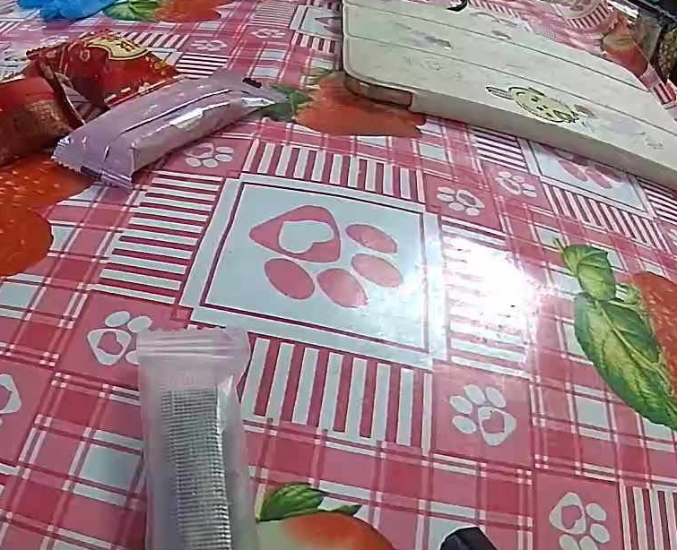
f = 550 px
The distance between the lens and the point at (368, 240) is 0.182 m.
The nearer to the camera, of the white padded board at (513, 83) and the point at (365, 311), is the point at (365, 311).
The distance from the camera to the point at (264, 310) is 0.152 m.
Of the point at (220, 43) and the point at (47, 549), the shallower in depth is the point at (47, 549).
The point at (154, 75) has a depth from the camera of 0.221 m.
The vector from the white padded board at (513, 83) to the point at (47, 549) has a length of 0.311 m.
